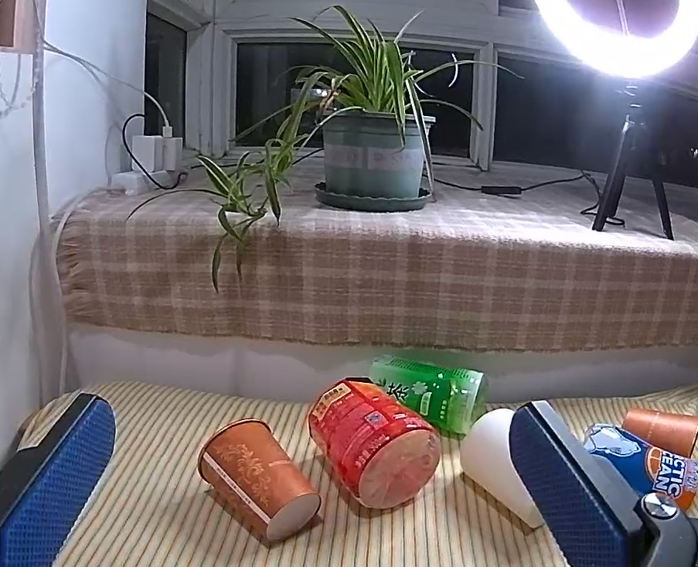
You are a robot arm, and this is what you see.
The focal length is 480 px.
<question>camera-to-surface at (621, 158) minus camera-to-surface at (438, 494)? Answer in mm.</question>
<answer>149 millimeters.</answer>
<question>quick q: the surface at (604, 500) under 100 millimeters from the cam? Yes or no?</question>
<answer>Yes.</answer>
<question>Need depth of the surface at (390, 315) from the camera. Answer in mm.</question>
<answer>519 millimeters.</answer>
